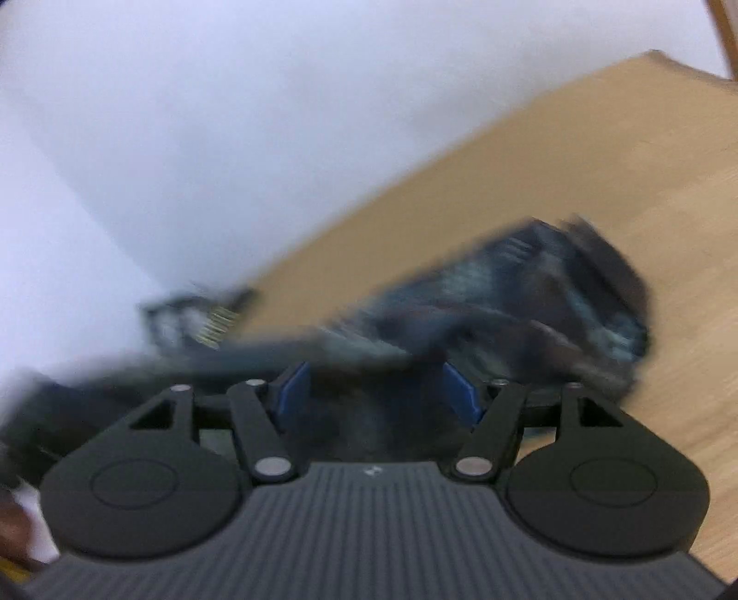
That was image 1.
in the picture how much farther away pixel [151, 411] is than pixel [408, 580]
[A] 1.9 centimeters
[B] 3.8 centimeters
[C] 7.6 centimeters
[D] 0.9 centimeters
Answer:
[B]
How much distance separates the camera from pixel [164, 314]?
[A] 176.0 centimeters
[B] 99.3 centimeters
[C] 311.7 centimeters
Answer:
[B]
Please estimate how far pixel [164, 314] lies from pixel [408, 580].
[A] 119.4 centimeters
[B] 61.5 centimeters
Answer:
[A]
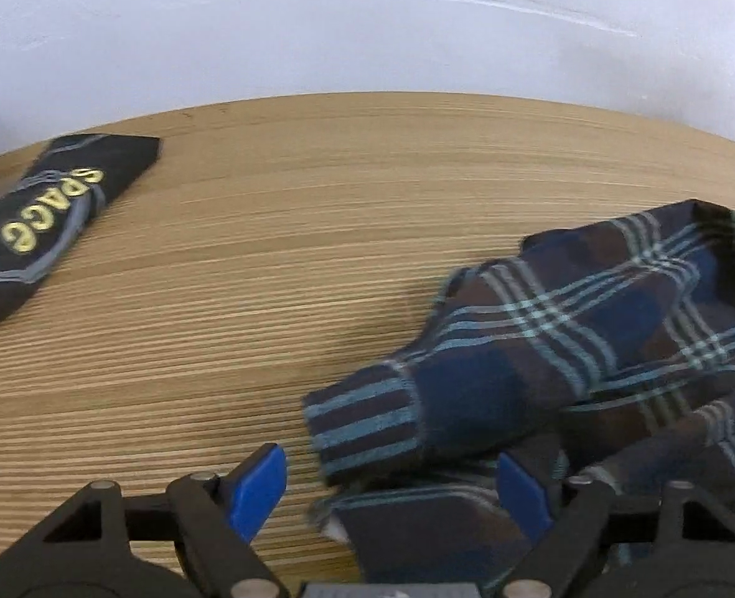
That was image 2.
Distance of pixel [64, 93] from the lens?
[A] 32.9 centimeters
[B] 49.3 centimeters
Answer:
[B]
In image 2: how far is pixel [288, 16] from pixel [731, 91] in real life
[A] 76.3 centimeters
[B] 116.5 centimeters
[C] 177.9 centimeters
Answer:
[A]
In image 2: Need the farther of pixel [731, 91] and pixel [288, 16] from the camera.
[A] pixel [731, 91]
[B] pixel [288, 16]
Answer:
[A]
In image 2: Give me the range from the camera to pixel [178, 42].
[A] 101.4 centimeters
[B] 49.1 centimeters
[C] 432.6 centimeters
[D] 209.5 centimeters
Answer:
[B]
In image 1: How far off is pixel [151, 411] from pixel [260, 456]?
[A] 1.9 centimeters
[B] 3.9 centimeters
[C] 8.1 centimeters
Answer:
[B]
